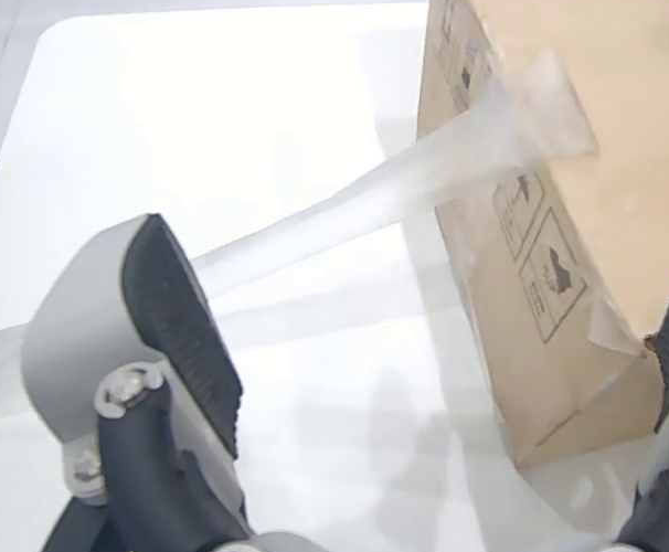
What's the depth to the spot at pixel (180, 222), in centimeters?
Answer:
36.3 cm
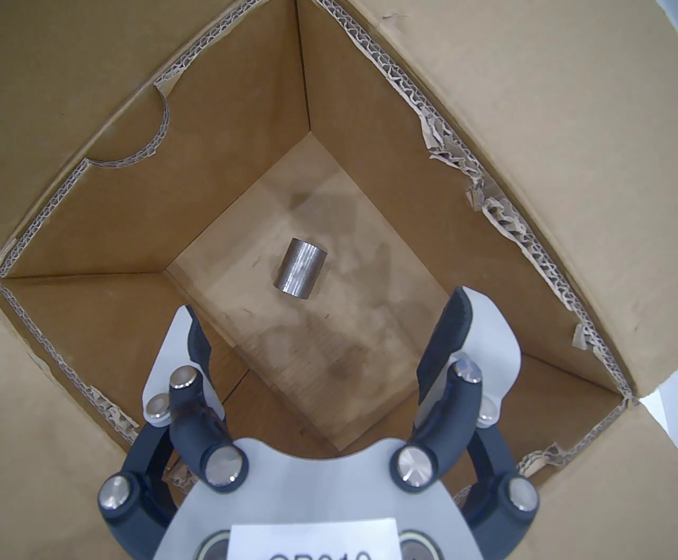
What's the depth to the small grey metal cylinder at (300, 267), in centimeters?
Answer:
24.3 cm
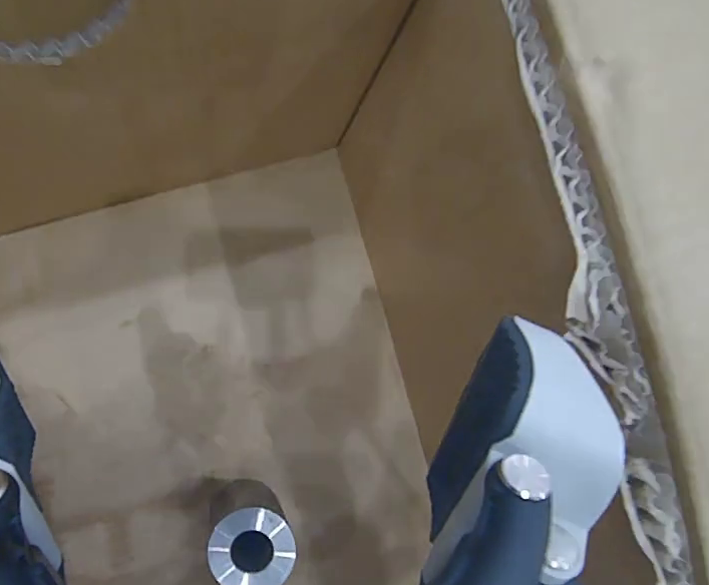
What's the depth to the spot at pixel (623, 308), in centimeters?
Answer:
12.4 cm
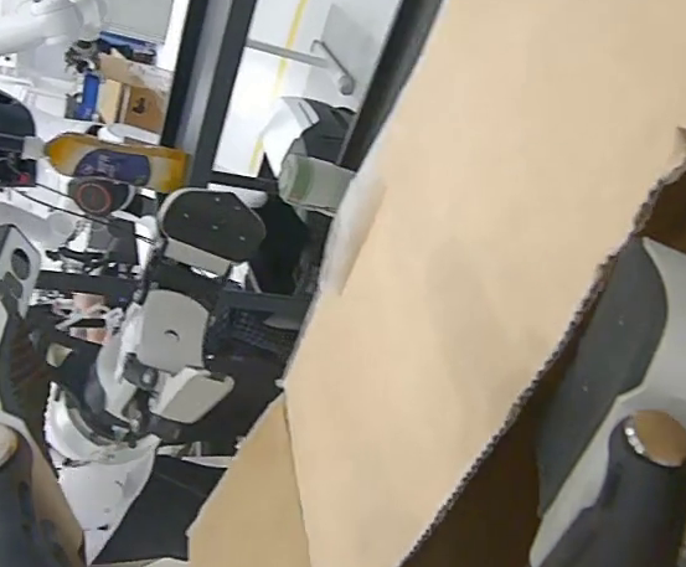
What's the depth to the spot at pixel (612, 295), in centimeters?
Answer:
9.8 cm
